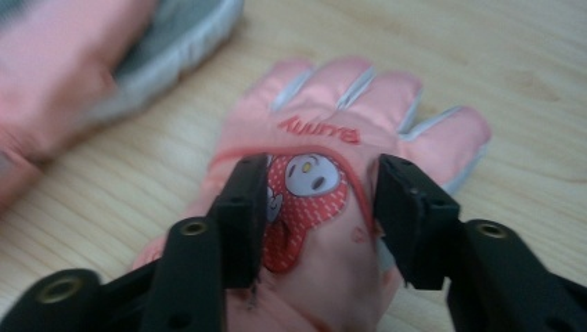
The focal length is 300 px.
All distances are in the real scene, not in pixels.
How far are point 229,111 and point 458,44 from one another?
0.588ft

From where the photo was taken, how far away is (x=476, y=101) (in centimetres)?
19.8

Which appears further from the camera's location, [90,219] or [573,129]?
[573,129]

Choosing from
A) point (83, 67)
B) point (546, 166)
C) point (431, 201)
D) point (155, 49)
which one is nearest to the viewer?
point (431, 201)

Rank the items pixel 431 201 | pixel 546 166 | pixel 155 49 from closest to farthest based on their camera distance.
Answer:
pixel 431 201
pixel 155 49
pixel 546 166

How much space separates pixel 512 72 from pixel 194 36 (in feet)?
0.72

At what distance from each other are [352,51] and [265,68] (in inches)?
2.45

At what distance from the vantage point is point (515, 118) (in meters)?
0.20

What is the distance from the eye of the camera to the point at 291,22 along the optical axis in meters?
0.21

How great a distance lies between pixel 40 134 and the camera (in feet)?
0.38

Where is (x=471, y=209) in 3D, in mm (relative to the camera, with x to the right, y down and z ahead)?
(96, 24, 160)

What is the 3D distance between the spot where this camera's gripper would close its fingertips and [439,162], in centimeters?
6.1

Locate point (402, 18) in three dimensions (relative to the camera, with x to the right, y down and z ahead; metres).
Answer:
(0.083, -0.112, 0.227)

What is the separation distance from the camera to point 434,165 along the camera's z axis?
13.2 cm

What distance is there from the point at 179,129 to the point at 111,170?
0.122 ft

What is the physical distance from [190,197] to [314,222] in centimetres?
7.2

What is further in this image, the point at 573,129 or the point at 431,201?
the point at 573,129

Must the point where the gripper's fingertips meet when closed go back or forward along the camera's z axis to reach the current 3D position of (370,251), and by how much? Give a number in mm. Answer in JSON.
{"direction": "back", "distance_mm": 18}

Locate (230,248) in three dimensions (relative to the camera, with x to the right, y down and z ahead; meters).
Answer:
(-0.015, 0.020, 0.074)

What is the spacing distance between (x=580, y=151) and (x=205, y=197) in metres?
0.23

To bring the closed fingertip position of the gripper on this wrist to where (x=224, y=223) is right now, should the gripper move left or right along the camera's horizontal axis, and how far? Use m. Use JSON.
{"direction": "left", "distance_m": 0.025}

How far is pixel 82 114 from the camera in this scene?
0.416 feet

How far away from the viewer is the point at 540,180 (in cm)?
17.6

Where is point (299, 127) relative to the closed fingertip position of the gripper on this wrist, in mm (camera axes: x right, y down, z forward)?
(-6, -22, 14)

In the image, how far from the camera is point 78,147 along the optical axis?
0.470ft

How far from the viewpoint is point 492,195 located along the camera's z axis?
0.17 m

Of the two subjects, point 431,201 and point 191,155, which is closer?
point 431,201
